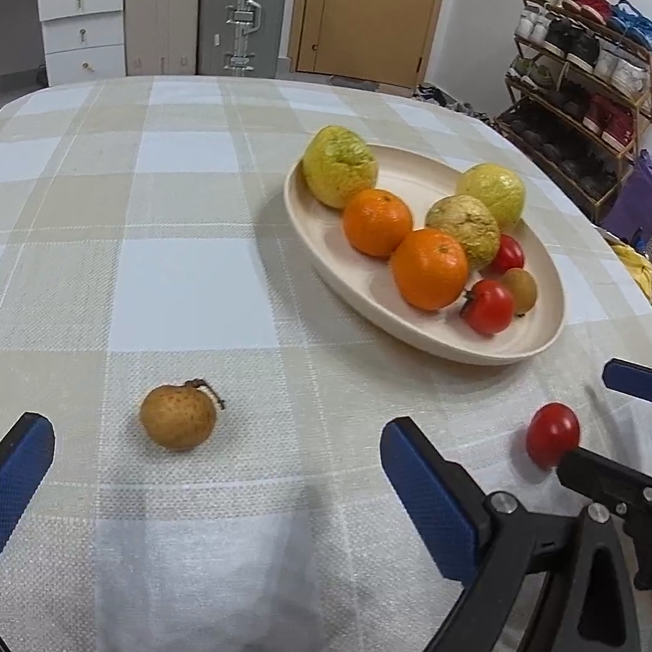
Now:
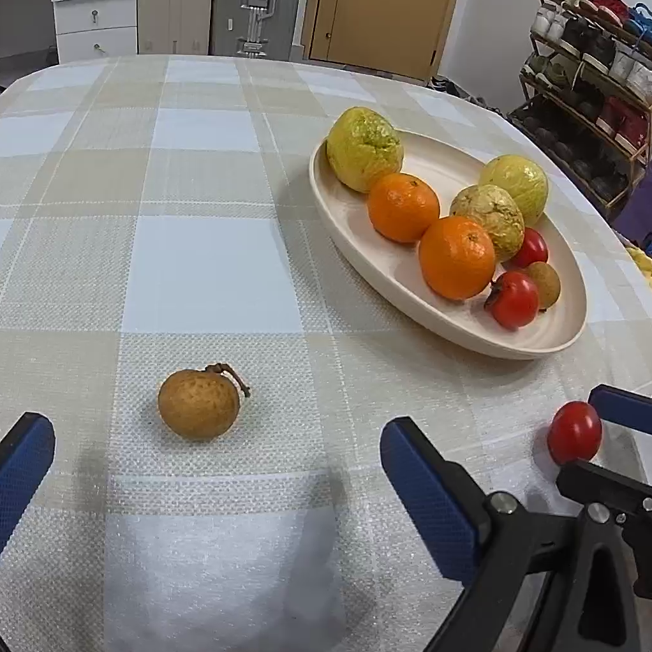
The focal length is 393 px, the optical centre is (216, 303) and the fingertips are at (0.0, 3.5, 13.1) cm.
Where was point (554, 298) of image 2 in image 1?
[531, 302]
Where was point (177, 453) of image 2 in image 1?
[160, 462]
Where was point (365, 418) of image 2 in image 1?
[339, 426]
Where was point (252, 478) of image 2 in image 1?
[231, 485]
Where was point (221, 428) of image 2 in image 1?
[199, 438]
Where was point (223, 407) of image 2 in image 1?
[200, 418]
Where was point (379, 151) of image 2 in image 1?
[352, 168]
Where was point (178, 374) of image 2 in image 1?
[158, 390]
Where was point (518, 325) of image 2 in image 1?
[494, 331]
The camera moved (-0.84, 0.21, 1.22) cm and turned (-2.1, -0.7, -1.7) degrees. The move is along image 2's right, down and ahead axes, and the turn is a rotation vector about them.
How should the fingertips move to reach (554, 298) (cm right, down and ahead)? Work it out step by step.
Same point in image 1: (531, 302)
Lens distortion: too large to triangulate
Estimated depth ≈ 19.1 cm
Right of the camera ≈ 22.7 cm
Down from the camera ≈ -0.3 cm
Offset = (right, down, depth) - fingertips = (22.7, -0.3, 19.1) - (0.0, 3.5, 13.1) = (22.7, -3.8, 6.0) cm
Between the fingers? no
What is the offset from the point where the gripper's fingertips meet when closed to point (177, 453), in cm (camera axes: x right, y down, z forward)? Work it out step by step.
Same point in image 1: (160, 462)
Lens distortion: too large to triangulate
Estimated depth ≈ 15.0 cm
Right of the camera ≈ -1.6 cm
Down from the camera ≈ 6.0 cm
Offset = (right, down, depth) - fingertips = (-1.6, 6.0, 15.0) - (0.0, 3.5, 13.1) = (-1.6, 2.5, 1.9) cm
Between the fingers? no
